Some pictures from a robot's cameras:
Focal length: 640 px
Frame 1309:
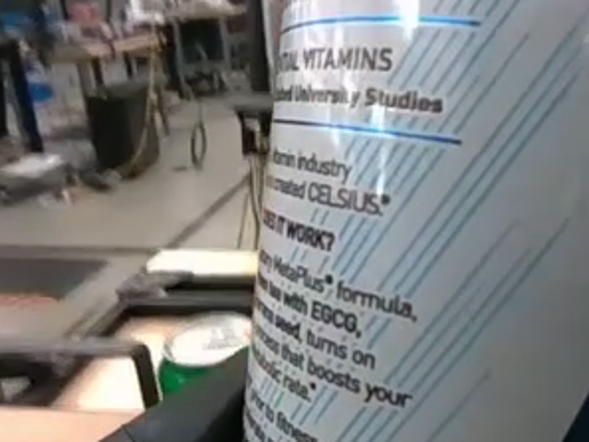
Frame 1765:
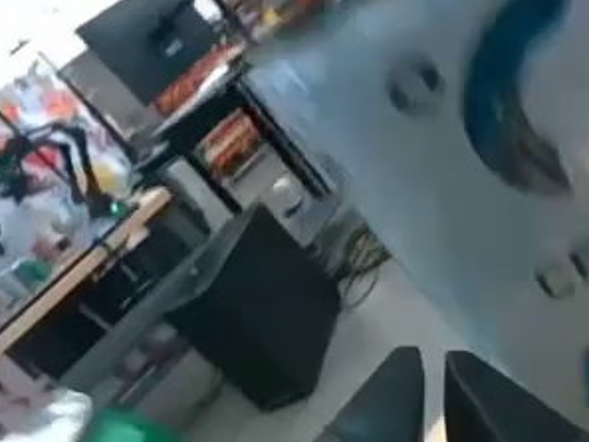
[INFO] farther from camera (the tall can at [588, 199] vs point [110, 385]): point [110, 385]
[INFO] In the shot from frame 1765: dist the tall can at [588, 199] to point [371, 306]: 2.422 m
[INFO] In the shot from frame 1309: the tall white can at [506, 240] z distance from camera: 0.059 m
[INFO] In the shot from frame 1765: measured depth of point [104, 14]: 2.902 m
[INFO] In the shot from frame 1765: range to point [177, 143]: 3.176 m
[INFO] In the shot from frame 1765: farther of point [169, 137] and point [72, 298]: point [169, 137]
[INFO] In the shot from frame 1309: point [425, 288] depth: 0.061 m
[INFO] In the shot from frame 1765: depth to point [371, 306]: 2.480 m
